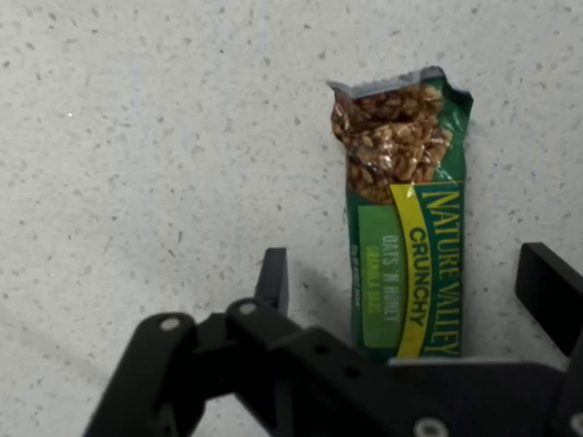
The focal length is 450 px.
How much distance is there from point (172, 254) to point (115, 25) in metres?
0.094

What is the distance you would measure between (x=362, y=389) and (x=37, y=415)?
0.670ft

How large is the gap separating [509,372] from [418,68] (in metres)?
0.113

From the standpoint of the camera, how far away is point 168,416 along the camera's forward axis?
0.086 metres

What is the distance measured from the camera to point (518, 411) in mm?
81

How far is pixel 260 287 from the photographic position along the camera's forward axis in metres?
0.129

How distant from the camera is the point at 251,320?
0.112 m

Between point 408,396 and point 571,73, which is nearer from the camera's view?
point 408,396

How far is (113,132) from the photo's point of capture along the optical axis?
0.188m

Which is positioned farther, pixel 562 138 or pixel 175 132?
pixel 175 132

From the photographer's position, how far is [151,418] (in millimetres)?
83

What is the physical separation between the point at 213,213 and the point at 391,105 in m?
0.084

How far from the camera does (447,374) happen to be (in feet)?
0.303

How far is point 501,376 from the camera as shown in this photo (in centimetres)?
9.1

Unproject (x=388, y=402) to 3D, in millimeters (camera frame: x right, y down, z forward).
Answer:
(17, 31, 75)

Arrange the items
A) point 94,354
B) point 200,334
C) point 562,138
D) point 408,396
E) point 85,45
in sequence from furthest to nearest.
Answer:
point 94,354 > point 85,45 > point 562,138 > point 200,334 > point 408,396

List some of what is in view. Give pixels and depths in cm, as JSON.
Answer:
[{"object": "speckled white countertop", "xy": [110, 152], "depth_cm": 19.0}]

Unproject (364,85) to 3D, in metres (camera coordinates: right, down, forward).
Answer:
(0.027, -0.049, 0.163)
